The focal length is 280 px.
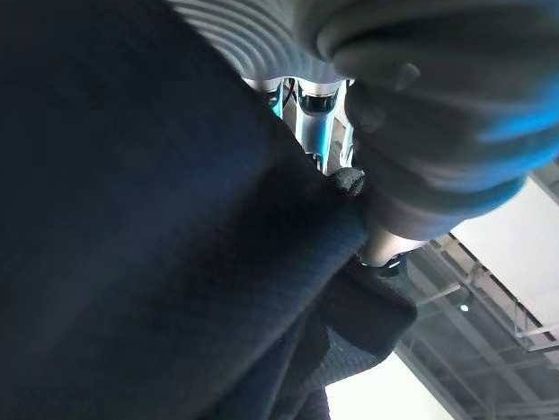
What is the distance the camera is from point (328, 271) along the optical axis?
6.7cm

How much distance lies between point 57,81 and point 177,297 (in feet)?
0.115

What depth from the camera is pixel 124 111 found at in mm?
45

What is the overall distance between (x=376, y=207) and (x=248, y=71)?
0.283ft

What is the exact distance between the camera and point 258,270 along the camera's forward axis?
0.183 feet

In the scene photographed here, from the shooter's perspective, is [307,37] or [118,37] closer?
[118,37]

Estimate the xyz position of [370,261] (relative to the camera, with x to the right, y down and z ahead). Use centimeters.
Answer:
(3.2, 1.8, 9.7)

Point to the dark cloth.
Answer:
(151, 265)

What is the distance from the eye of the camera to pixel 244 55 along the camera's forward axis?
0.137 meters

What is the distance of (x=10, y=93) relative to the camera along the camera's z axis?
36 millimetres

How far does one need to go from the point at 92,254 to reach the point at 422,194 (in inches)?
2.60

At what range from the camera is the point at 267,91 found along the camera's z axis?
0.172 metres

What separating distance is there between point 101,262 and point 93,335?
0.033 feet

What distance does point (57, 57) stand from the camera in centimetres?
4.0

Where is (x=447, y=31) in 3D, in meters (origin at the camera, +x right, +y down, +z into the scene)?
(0.026, -0.028, 0.046)

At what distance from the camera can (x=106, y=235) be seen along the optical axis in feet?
0.133

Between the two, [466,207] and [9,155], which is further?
[466,207]

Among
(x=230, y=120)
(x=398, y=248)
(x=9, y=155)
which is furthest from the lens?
(x=398, y=248)
